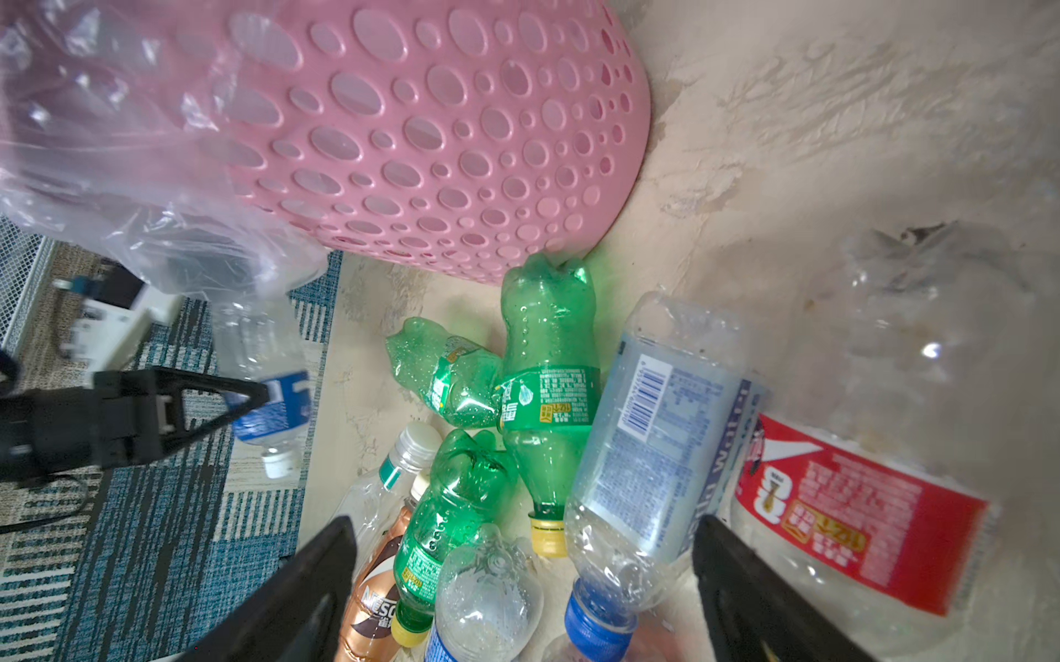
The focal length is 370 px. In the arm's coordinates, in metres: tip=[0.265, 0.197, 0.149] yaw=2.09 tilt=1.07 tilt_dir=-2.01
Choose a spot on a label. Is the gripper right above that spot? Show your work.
Label: pixel (903, 532)
Going straight down, the gripper lands at: (670, 511)
Error right in the picture ~ 0.068 m
Error up in the picture ~ -0.001 m
Picture right, in the arm's axes = (cos(yaw), sin(yaw)) = (cos(2.09), sin(2.09)) = (-0.496, 0.868)
Picture up, in the arm's axes = (-sin(yaw), cos(yaw)) = (-0.868, -0.496)
Move = error right * picture right + error up * picture up = 0.068 * (-0.496, 0.868) + (-0.001) * (-0.868, -0.496) = (-0.033, 0.060) m
Goal = tip + move = (0.265, 0.197) + (-0.033, 0.060) = (0.232, 0.257) m
Distance to move = sqrt((-0.033)**2 + 0.060**2) = 0.068 m
Lined up (within 0.02 m)? 0.068 >= 0.02, so no
